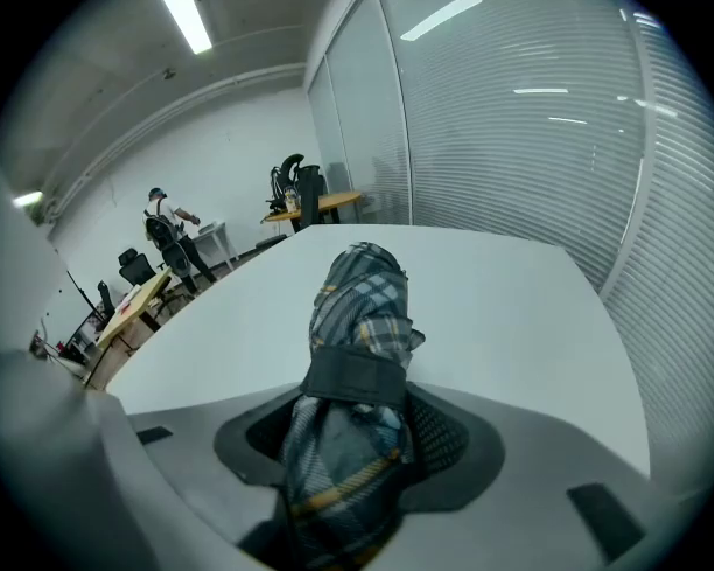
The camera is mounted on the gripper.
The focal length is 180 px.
Guess how far the spot at (218, 197) is from the lens. I need it in cm. Number only. -> 216.0
Distance between the spot at (323, 157) and the spot at (516, 373) please
I need it in cm. Number only. -> 295.5
Is the spot at (247, 230) nearer the camera than the spot at (223, 343) is? Yes or no? -> No
What distance separates the spot at (247, 230) from the spot at (218, 197) in cm? Number only. -> 69.4
Could you tell me how far apart the spot at (426, 158) and the spot at (223, 343) really are in cm? Number only. -> 112.7
Is the spot at (323, 157) located more distant from the camera compared to the spot at (426, 158)? Yes or no? -> Yes
Order the spot at (352, 235) and the spot at (516, 373) by distance to the camera: which is closest? -> spot at (516, 373)
